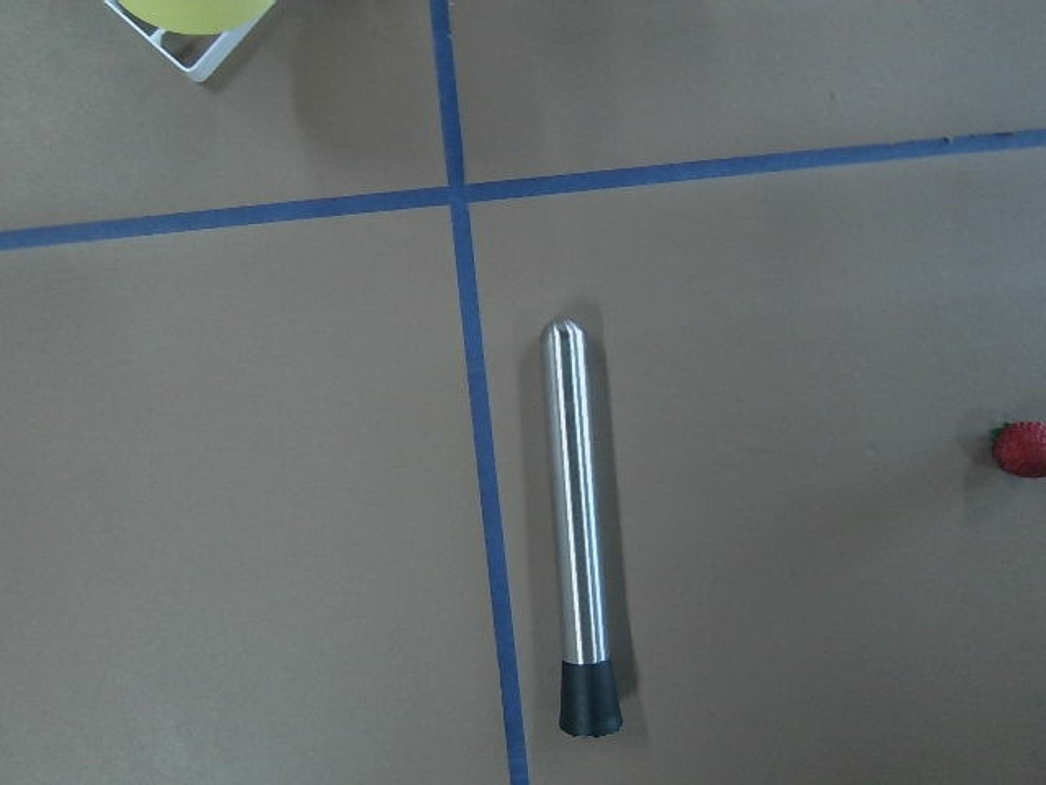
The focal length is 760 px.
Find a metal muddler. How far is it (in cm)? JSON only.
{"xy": [590, 712], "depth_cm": 37.9}
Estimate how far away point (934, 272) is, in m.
0.41
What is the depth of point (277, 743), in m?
0.40
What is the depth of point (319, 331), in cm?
40.0
